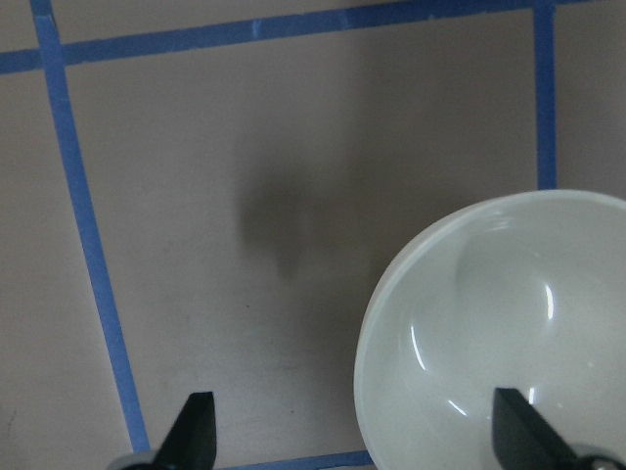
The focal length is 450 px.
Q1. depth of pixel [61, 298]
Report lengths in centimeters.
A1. Approx. 23.9 cm

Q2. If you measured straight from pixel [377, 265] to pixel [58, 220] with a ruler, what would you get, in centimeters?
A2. Approx. 16.5 cm

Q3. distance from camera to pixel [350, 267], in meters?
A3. Approx. 0.238 m

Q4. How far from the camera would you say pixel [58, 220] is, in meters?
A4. Approx. 0.230 m

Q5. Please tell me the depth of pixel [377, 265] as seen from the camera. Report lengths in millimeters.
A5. Approx. 238 mm

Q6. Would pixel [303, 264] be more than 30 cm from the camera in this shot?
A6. No

